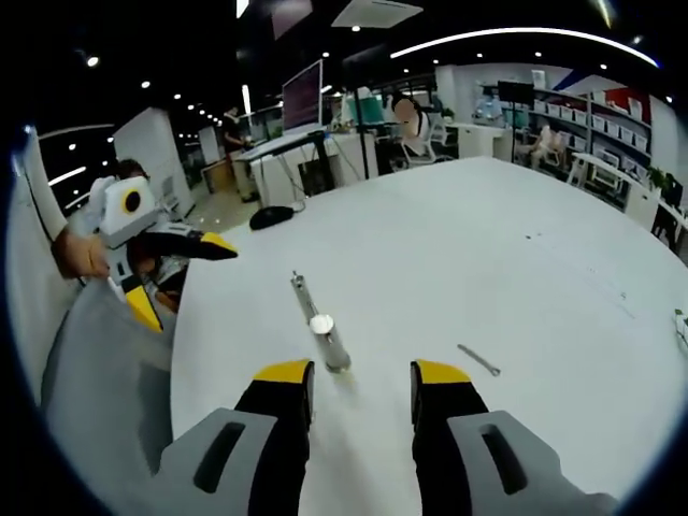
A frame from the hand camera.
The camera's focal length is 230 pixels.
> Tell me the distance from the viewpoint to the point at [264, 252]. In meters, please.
Approx. 0.404 m.
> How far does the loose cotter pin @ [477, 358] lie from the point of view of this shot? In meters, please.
Approx. 0.182 m.
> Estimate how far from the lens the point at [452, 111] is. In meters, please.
Approx. 3.238 m.
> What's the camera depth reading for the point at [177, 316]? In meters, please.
Approx. 0.286 m.
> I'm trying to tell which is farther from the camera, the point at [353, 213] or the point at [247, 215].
The point at [247, 215].
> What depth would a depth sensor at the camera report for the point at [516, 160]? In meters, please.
Approx. 2.907 m.
